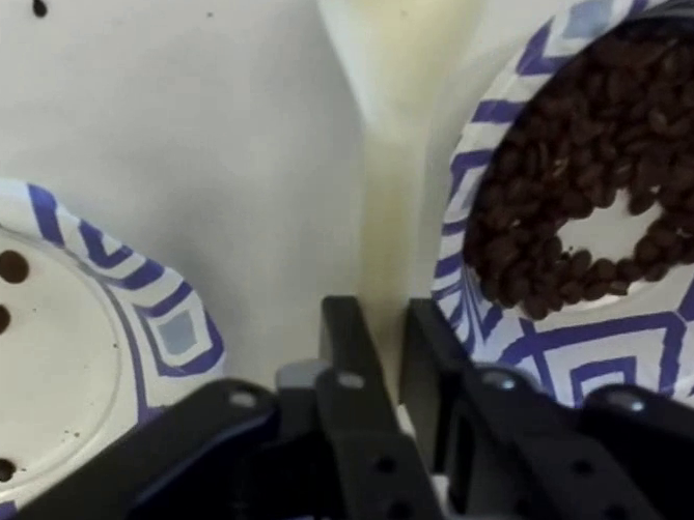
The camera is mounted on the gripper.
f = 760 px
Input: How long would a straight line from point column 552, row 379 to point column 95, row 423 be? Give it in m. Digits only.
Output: 0.152
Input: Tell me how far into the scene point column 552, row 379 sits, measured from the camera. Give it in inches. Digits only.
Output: 10.4
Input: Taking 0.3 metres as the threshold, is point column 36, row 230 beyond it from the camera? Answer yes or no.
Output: No
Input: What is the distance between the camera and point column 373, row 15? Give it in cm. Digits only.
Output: 14.7
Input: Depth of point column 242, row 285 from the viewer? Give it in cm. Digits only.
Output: 24.1
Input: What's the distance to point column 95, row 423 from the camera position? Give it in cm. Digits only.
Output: 24.2
